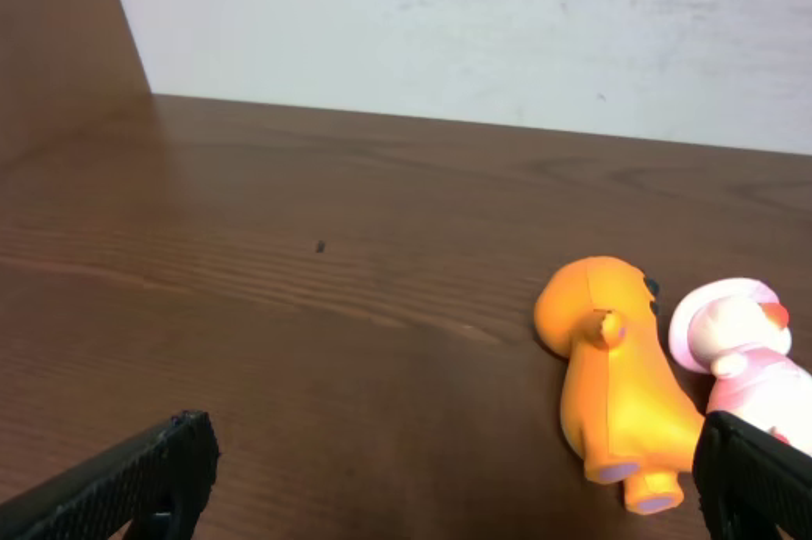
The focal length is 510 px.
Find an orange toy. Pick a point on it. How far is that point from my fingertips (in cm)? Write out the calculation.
Where the fingertips would meet: at (442, 439), depth ≈ 9.5 cm
Orange toy: at (633, 422), depth ≈ 22.3 cm
Forward = object depth - fingertip depth = 22.3 - 9.5 = 12.8 cm
Right of the fingertips ≈ 8.3 cm
Down from the fingertips ≈ 3.8 cm
Total distance = √(forward² + right² + down²) = √(12.8² + 8.3² + 3.8²) = 15.7 cm
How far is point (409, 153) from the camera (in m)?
0.54
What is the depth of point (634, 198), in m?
0.47
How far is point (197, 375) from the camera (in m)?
0.30
